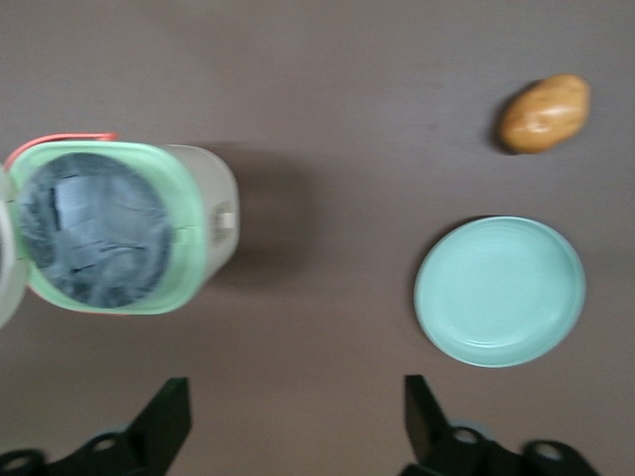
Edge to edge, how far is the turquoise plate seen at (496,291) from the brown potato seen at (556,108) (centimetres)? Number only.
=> 7.6
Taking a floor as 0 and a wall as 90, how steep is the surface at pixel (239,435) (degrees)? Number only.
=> 0
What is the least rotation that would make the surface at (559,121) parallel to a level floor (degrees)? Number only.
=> 11
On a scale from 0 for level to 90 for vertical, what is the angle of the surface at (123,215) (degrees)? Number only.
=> 8
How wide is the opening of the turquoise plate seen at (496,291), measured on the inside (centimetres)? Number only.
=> 18.6
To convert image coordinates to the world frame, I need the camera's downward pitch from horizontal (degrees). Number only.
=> 76
